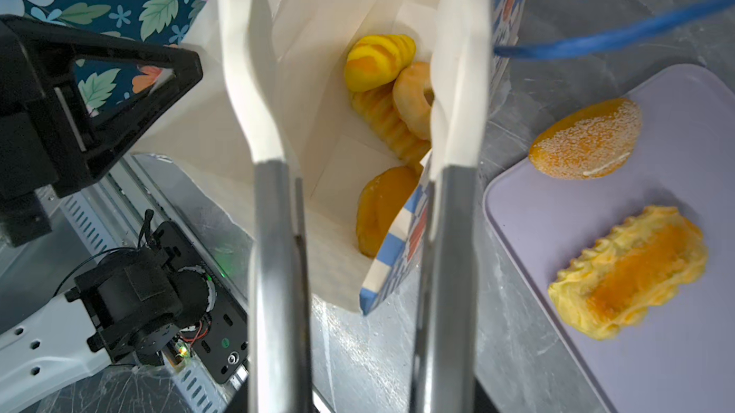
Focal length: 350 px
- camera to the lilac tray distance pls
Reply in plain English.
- 32.7 centimeters or so.
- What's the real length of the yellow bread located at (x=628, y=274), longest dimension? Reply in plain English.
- That's around 14.3 centimeters.
